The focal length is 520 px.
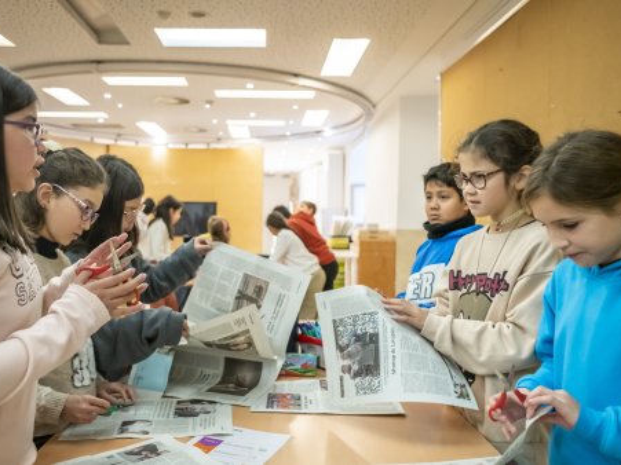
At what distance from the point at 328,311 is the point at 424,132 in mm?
5417

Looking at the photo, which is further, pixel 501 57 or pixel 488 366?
pixel 501 57

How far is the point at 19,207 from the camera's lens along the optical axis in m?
1.30

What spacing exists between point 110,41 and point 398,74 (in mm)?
2883

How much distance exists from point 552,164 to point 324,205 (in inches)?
494

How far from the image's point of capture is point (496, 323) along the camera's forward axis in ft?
3.97

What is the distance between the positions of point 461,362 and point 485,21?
3365 millimetres

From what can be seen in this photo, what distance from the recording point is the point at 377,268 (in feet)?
21.0

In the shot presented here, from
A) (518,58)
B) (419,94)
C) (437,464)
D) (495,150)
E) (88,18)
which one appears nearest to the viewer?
(437,464)

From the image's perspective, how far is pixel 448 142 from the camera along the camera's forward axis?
4.90m

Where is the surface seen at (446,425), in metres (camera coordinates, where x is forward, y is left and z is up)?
(1.25, -0.32, -0.46)

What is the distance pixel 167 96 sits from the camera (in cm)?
658

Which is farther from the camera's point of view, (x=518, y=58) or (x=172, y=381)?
(x=518, y=58)

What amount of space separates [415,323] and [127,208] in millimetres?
969

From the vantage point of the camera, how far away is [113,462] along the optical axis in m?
1.01

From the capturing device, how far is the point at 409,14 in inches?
155

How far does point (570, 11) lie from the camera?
2801 millimetres

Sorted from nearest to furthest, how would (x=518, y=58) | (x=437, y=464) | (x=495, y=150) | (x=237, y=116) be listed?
(x=437, y=464), (x=495, y=150), (x=518, y=58), (x=237, y=116)

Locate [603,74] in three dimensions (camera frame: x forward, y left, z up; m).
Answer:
(2.48, -1.36, 0.73)

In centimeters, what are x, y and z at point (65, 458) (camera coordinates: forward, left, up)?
(104, 49, -46)

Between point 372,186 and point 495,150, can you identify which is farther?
point 372,186

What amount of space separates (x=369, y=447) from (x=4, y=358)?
0.74 m

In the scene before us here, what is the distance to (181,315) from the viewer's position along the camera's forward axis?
138cm
